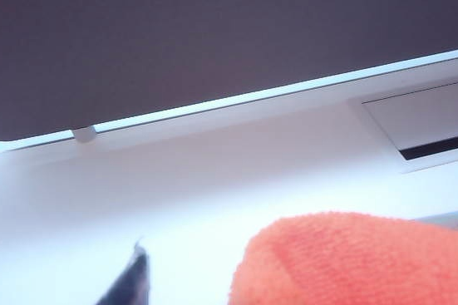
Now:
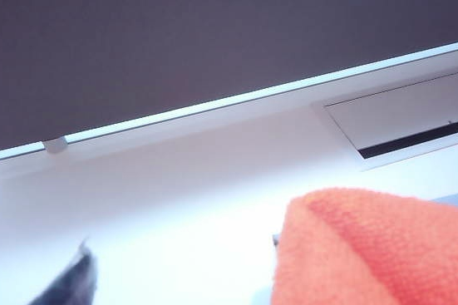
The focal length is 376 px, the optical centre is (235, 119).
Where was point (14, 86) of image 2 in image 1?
[46, 72]
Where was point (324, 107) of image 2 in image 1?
[362, 104]
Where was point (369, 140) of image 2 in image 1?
[413, 140]
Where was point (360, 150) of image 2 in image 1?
[402, 151]
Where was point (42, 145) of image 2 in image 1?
[72, 134]
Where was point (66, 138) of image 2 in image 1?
[94, 127]
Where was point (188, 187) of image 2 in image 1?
[217, 182]
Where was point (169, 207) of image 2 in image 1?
[197, 202]
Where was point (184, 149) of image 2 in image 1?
[214, 142]
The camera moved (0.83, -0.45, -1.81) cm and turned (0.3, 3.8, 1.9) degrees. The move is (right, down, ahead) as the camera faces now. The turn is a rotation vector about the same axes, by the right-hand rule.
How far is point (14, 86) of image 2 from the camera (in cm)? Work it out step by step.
Match in image 1: (46, 72)
Lens distortion: small
Corrected for the turn = (46, 72) rotated by (-0.3, -3.8, -1.9) degrees = (12, 79)
Shift in y = 79 − 86 = -7 px, too small to triangulate
Depth ≈ 36.3 cm
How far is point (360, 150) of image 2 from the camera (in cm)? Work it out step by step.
Match in image 1: (402, 151)
Lens distortion: small
Corrected for the turn = (402, 151) rotated by (-0.3, -3.8, -1.9) degrees = (374, 147)
Shift in x = 374 − 360 = 14 px
Pixels from centre = 374 − 235 = 139 px
Depth = (focal length × move right − pixels from centre × move ahead) ÷ shift = (376 × 0.83 − 139 × (-1.81)) ÷ 14 = (312.08 − (-251.59)) ÷ 14 = 563.67 ÷ 14 = 40.3 cm
